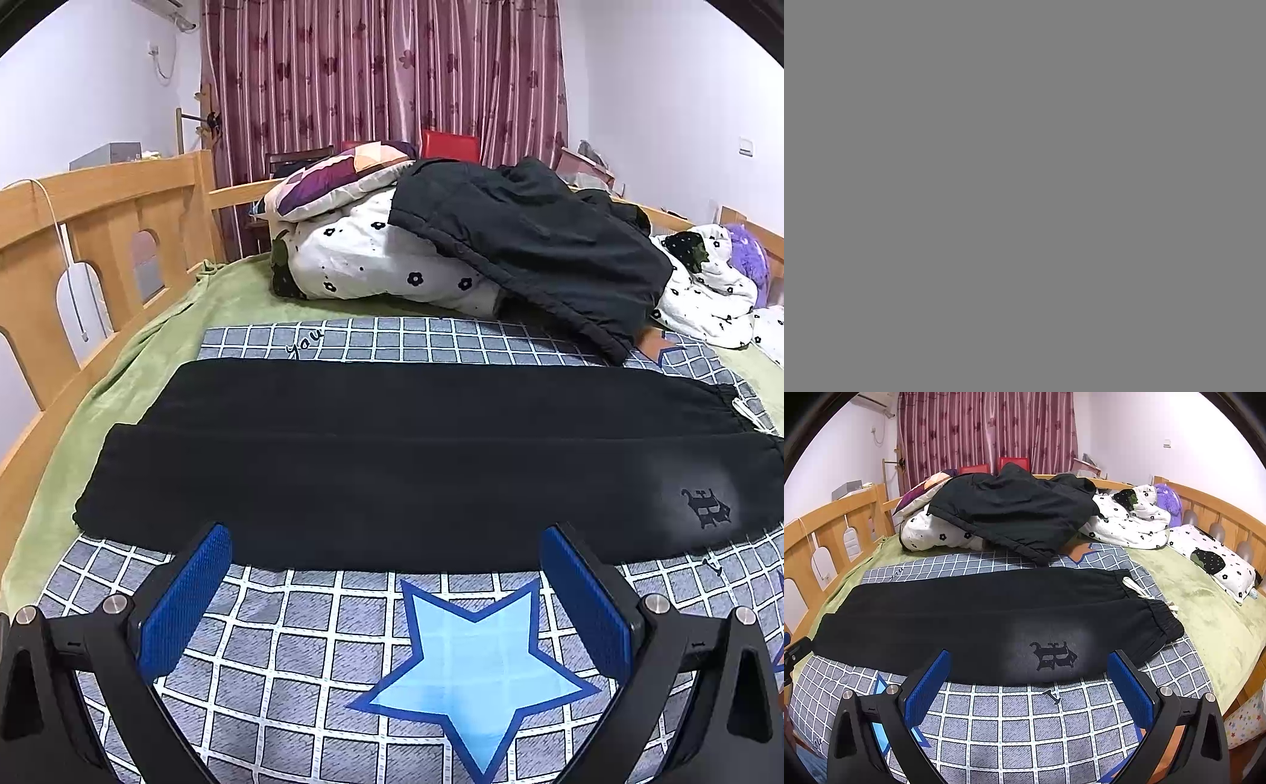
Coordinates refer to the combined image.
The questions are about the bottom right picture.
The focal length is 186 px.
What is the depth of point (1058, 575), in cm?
47.8
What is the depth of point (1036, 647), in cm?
29.2
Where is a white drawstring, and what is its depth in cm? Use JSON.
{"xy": [1135, 587], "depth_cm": 39.8}
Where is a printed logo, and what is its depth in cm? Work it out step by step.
Pixel: (1053, 654)
Opposite edges: (1035, 656), (1075, 654)
Size in the image = sqrt((1075 - 1035)^2 + (656 - 654)^2) = 40 px
Actual size: about 6.3 cm
Distance = focal length * actual size / size in the image = 186 * 6.3 / 40 = 29.3 cm
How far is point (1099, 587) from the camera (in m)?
0.44
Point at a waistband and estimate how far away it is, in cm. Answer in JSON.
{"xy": [1163, 621], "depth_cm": 29.2}
